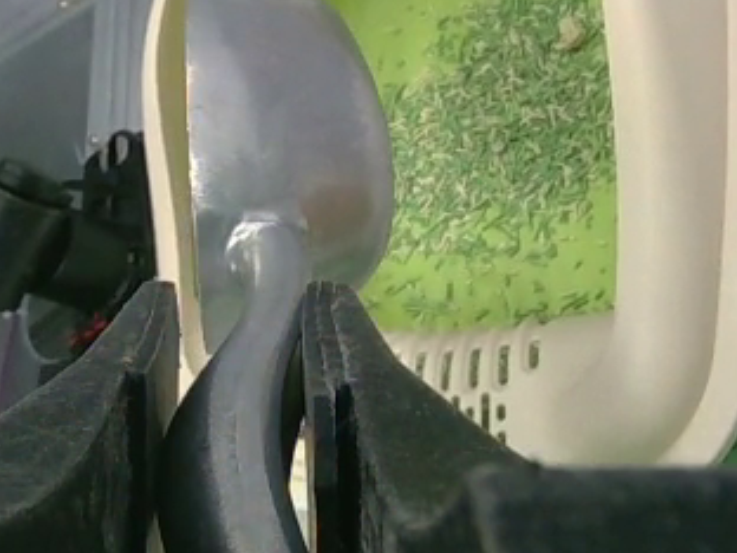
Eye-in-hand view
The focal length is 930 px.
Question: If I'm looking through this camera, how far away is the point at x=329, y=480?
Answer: Estimated at 4.0 in.

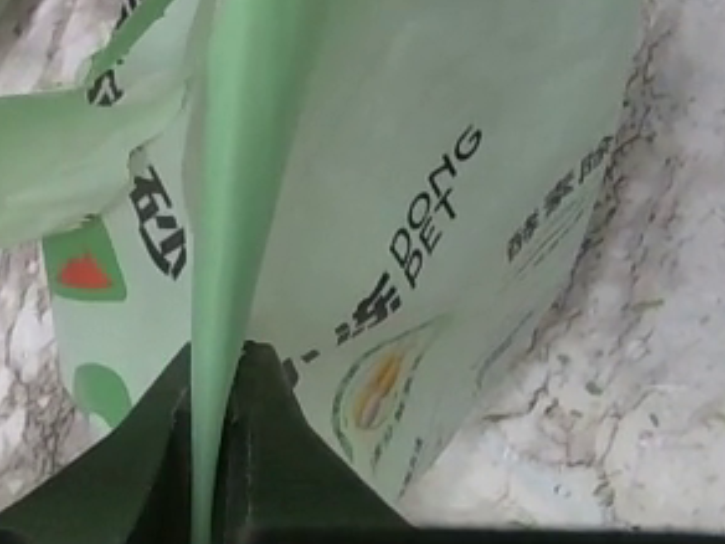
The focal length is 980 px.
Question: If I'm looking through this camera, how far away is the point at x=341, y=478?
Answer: Estimated at 3.6 in.

